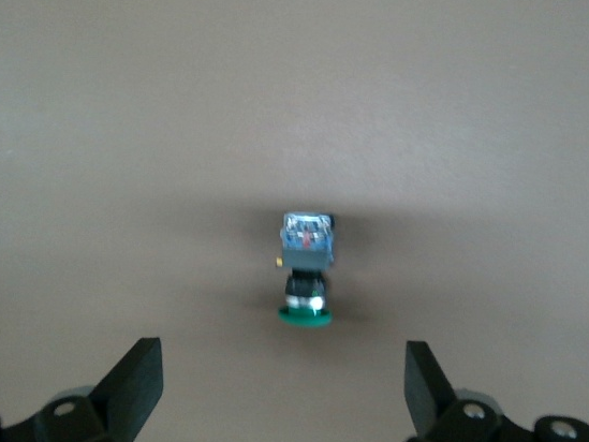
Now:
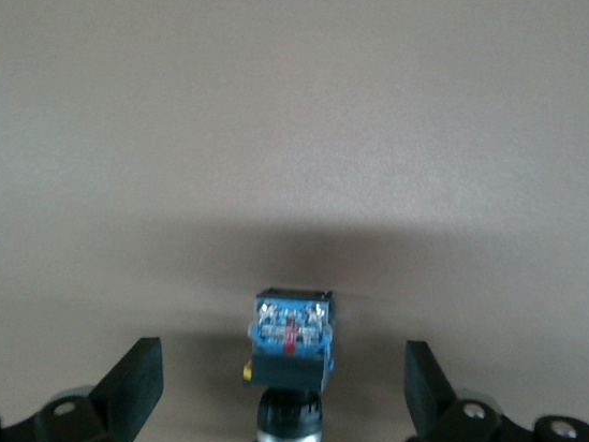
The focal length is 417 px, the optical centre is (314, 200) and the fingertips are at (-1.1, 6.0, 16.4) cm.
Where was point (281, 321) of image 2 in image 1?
[301, 228]
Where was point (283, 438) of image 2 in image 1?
[302, 297]
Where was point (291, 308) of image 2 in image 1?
[306, 220]
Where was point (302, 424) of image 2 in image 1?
[313, 289]
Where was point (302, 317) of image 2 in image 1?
[313, 225]
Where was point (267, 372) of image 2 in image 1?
[292, 259]
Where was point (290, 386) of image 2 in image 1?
[306, 267]
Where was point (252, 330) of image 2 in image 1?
[282, 234]
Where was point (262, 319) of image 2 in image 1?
[288, 227]
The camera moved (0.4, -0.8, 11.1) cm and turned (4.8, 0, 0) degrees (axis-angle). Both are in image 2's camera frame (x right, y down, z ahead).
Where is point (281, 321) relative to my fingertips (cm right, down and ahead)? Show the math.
Match in image 1: (301, 228)
Lens distortion: small
With the camera's turn undone = (301, 228) rotated by (-4.8, 0, 0) degrees = (301, 263)
Parallax in y = 263 − 321 = -58 px
Pixels from centre = 263 − 200 = 63 px
Depth = (focal length × move down − pixels from centre × move ahead) ÷ parallax = (417 × (-0.8) − 63 × 11.1) ÷ (-58) = (-333.6 − 699.3) ÷ (-58) = -1032.9 ÷ (-58) = 17.8 cm
Right of the camera = (x − centre x) × depth ÷ focal length = (281 − 314) × 17.8 ÷ 417 = -1.4 cm
Down from the camera = (y − centre y) × depth ÷ focal length = (321 − 200) × 17.8 ÷ 417 = 5.2 cm
Offset = (right, down, depth) − fingertips = (-1.4, 5.2, 17.8) − (-1.1, 6.0, 16.4) = (-0.3, -0.8, 1.4) cm
Between the fingers? no
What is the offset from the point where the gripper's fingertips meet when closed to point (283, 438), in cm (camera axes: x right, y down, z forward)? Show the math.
Match in image 1: (302, 297)
Lens distortion: small
With the camera's turn undone = (302, 297) rotated by (-4.8, 0, 0) degrees = (302, 335)
Parallax in y = 335 − 438 = -103 px
Pixels from centre = 335 − 200 = 135 px
Depth = (focal length × move down − pixels from centre × move ahead) ÷ parallax = (417 × (-0.8) − 135 × 11.1) ÷ (-103) = (-333.6 − 1498.5) ÷ (-103) = -1832.1 ÷ (-103) = 17.8 cm
Right of the camera = (x − centre x) × depth ÷ focal length = (283 − 314) × 17.8 ÷ 417 = -1.3 cm
Down from the camera = (y − centre y) × depth ÷ focal length = (438 − 200) × 17.8 ÷ 417 = 10.2 cm
Offset = (right, down, depth) − fingertips = (-1.3, 10.2, 17.8) − (-1.1, 6.0, 16.4) = (-0.2, 4.2, 1.4) cm
Between the fingers? no
